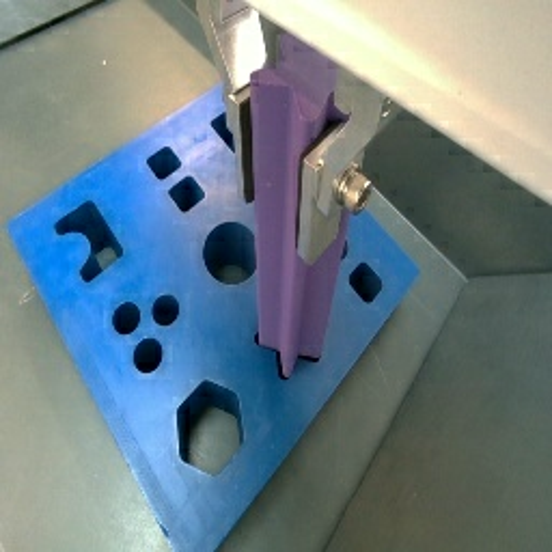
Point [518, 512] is 79 millimetres above the work surface.
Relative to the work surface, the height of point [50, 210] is 50 millimetres.
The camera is 265 millimetres above the work surface.
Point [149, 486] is 50 millimetres above the work surface.
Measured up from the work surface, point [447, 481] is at 50 millimetres.
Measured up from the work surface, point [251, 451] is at 49 millimetres.
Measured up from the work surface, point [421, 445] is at 29 millimetres.
